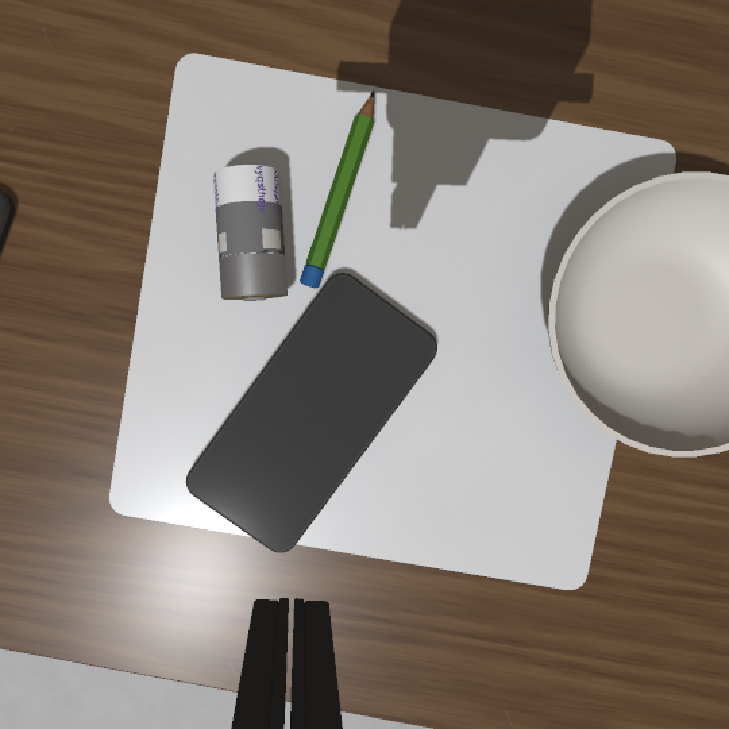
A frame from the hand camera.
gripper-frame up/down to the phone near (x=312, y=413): up by 13 mm
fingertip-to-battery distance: 201 mm
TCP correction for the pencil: right by 22 mm; up by 126 mm
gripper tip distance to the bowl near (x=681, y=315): 291 mm
